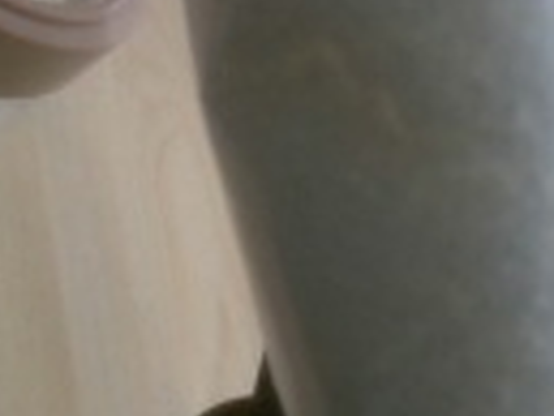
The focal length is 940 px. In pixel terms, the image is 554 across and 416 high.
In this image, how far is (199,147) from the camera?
35.1 centimetres

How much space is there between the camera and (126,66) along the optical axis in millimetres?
336

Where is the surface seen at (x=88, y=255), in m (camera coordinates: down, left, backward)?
(0.014, 0.053, -0.276)

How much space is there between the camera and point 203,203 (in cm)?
33.6

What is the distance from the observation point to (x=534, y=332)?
5.4cm

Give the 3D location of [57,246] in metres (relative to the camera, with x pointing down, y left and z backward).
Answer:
(0.011, 0.060, -0.268)

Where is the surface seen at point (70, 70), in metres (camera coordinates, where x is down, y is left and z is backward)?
(-0.021, 0.032, -0.151)

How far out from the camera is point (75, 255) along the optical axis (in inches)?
10.70

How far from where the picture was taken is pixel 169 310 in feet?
0.964

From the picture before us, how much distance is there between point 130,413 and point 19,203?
0.213 feet

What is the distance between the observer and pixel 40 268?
10.23 inches

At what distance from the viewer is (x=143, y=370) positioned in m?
0.272

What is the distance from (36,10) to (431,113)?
10.1 cm

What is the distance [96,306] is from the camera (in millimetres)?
270
